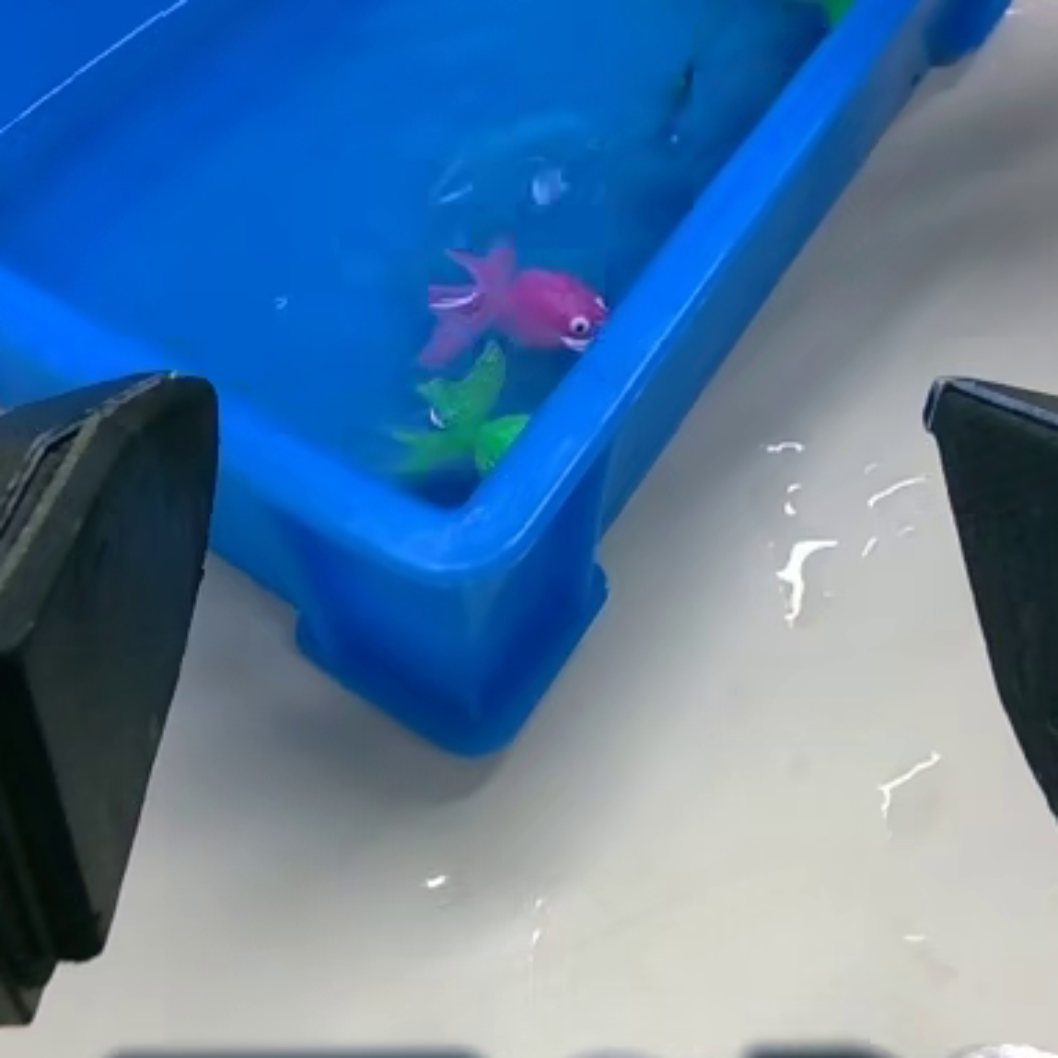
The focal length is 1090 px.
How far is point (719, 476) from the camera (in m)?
0.235
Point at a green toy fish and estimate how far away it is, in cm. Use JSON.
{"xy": [465, 401], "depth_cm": 22.9}
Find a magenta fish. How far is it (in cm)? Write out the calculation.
Location: (545, 310)
Edge pixels: (430, 310), (589, 289)
Span in the image = √((589 − 430)² + (310 − 289)²) = 160 px
Real span ≈ 3.5 cm
Depth = focal length × real span / span in the image = 1090 × 3.5 / 160 = 23.8 cm
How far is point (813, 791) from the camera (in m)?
0.198
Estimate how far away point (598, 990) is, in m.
0.181
